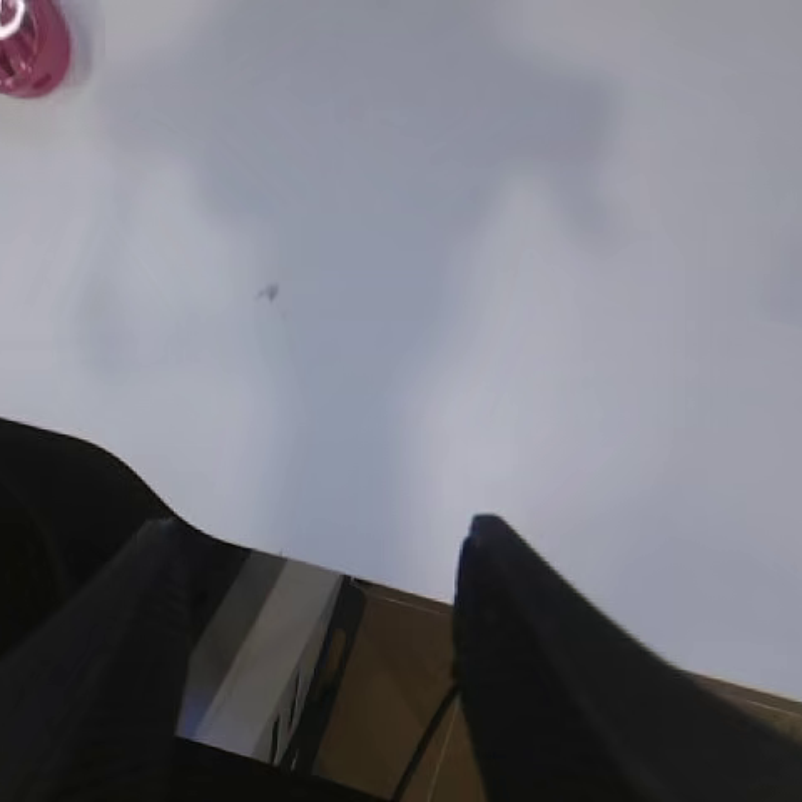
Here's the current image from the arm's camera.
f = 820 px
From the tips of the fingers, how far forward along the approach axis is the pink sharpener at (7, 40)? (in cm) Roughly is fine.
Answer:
19 cm
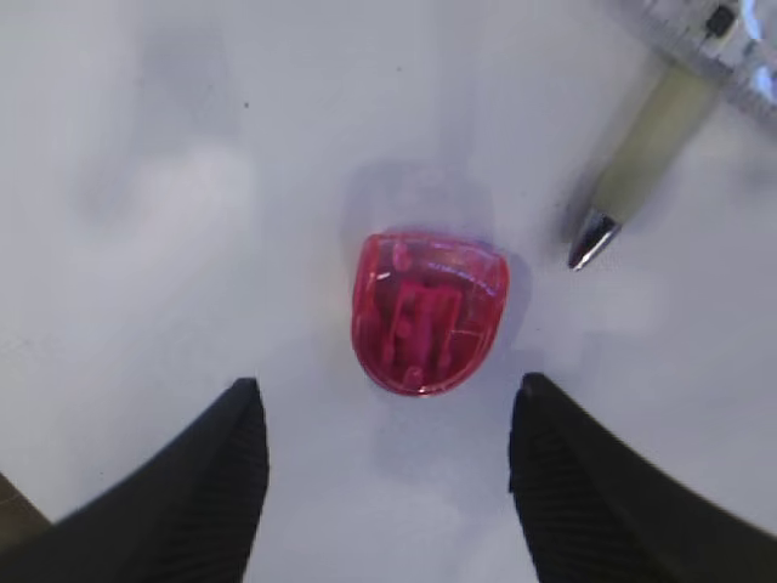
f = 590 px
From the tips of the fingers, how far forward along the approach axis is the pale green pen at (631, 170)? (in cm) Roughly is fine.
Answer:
4 cm
